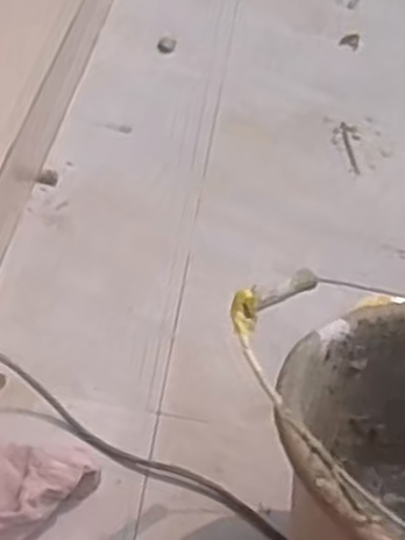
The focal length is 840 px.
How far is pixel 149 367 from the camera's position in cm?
79.5

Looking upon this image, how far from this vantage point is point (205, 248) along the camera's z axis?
0.93 m

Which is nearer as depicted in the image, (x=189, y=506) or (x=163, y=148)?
(x=189, y=506)

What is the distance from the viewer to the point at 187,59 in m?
1.22

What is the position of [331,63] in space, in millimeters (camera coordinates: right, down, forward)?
(181, -290, 1253)

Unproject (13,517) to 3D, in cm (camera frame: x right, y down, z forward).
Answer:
(-14.1, 18.4, 60.7)

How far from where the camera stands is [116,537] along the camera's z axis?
652 millimetres

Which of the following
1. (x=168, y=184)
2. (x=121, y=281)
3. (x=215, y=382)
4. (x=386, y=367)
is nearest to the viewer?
(x=386, y=367)

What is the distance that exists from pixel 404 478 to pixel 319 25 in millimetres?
854

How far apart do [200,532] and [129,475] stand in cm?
8.1

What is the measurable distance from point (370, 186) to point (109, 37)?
43.5cm

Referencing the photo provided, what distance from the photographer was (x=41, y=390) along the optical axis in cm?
74.3

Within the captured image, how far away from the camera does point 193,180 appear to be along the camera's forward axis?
3.348 ft

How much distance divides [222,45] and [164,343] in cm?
59.2

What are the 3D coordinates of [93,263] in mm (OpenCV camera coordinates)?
(-115, -6, 893)

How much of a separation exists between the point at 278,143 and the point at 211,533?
0.58 meters

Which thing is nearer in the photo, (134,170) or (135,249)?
(135,249)

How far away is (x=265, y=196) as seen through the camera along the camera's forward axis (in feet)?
3.33

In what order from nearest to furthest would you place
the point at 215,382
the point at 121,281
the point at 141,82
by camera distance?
the point at 215,382 < the point at 121,281 < the point at 141,82

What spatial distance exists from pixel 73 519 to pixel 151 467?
0.274 feet

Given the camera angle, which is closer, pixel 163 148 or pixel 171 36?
pixel 163 148

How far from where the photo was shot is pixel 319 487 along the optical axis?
468 mm

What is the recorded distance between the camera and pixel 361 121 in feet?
3.78
